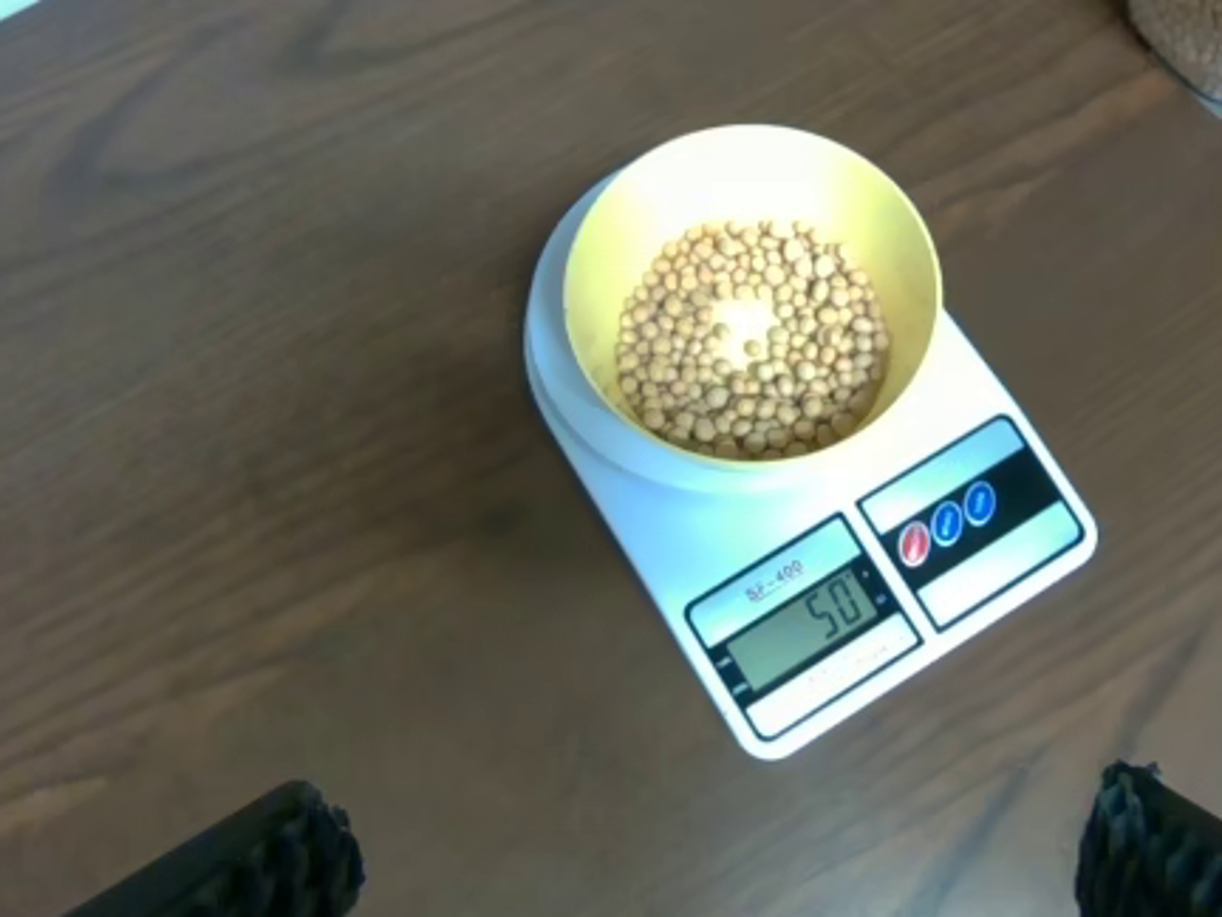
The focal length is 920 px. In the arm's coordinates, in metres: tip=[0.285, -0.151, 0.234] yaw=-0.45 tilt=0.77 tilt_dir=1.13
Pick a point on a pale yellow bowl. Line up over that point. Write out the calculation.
Pale yellow bowl: at (736, 301)
Spot straight below the gripper: (723, 821)
Offset right in the picture: about 0.005 m
Offset up in the picture: about 0.174 m
Picture right, in the arm's axes = (cos(yaw), sin(yaw)) = (cos(-0.45), sin(-0.45)) = (0.900, -0.435)
Picture up, in the arm's axes = (-sin(yaw), cos(yaw)) = (0.435, 0.900)
Move = offset right * picture right + offset up * picture up = 0.005 * (0.900, -0.435) + 0.174 * (0.435, 0.900) = (0.080, 0.154) m
Goal = tip + move = (0.285, -0.151) + (0.080, 0.154) = (0.365, 0.003) m
Distance to move = sqrt(0.080^2 + 0.154^2) = 0.174 m
Already lined up (within 0.02 m)? 0.174 >= 0.02, so no
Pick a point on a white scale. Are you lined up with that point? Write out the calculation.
White scale: at (898, 592)
Spot straight below the gripper: (723, 821)
Offset right in the picture: about 0.061 m
Offset up in the picture: about 0.077 m
Picture right, in the arm's axes = (cos(yaw), sin(yaw)) = (cos(-0.45), sin(-0.45)) = (0.900, -0.435)
Picture up, in the arm's axes = (-sin(yaw), cos(yaw)) = (0.435, 0.900)
Move = offset right * picture right + offset up * picture up = 0.061 * (0.900, -0.435) + 0.077 * (0.435, 0.900) = (0.088, 0.043) m
Goal = tip + move = (0.285, -0.151) + (0.088, 0.043) = (0.373, -0.108) m
Distance to move = sqrt(0.088^2 + 0.043^2) = 0.098 m
Lined up (within 0.02 m)? 0.098 >= 0.02, so no
